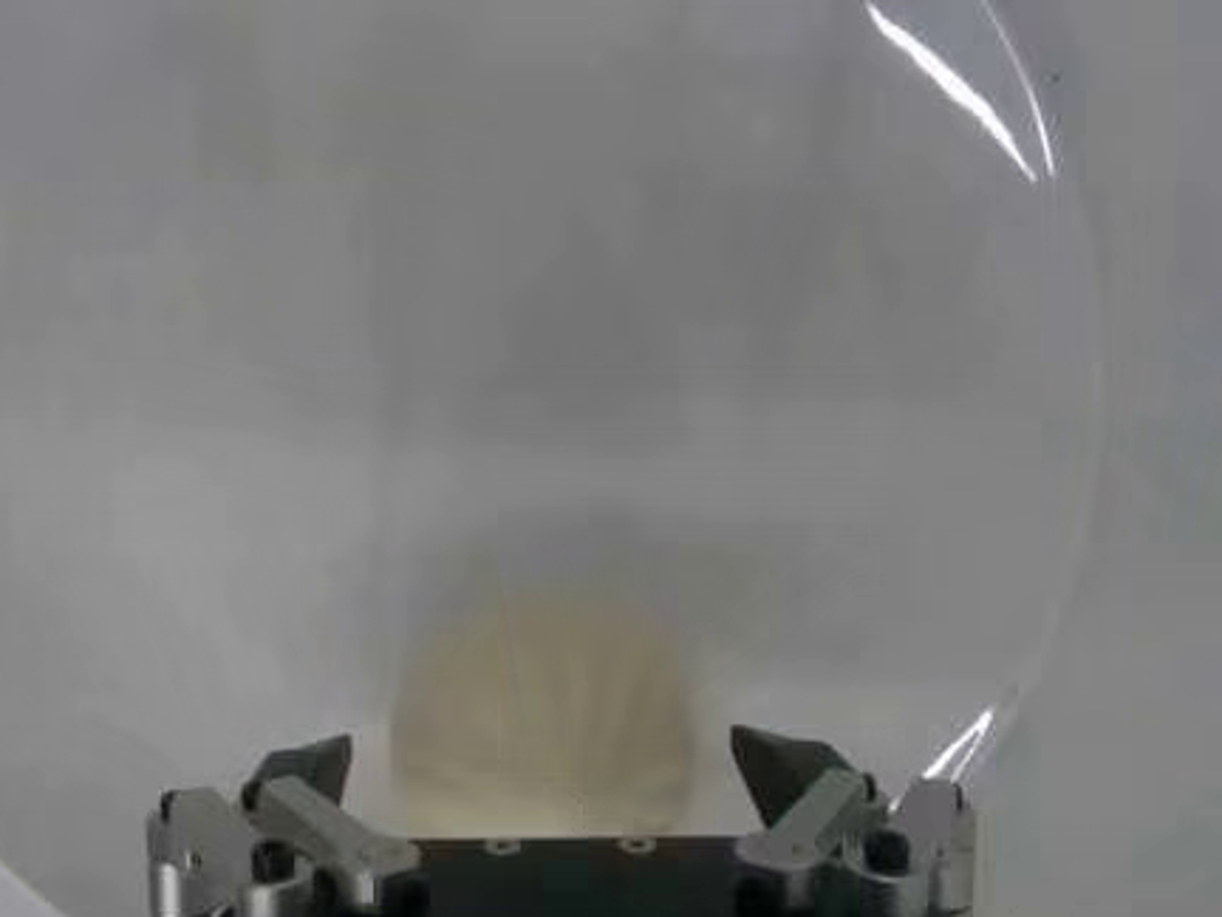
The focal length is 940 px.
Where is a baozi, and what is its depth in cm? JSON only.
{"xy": [547, 708], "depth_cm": 25.2}
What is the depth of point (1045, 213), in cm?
23.5
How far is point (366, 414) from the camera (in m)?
0.24
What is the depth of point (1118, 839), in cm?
29.1
